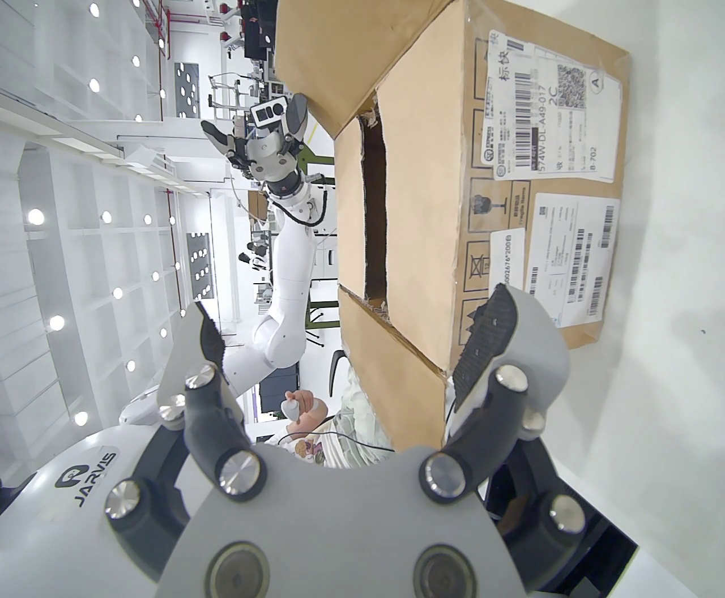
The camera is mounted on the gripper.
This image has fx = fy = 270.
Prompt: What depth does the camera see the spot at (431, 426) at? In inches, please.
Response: 8.3 inches.

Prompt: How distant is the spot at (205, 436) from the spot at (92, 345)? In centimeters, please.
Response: 621.7 centimeters.

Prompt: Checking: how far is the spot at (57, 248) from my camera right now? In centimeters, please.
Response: 382.8 centimeters.

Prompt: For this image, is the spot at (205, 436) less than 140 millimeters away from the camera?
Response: Yep.

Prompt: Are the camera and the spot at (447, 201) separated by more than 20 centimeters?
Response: Nope.

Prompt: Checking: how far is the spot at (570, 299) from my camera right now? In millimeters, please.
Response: 209 millimeters.

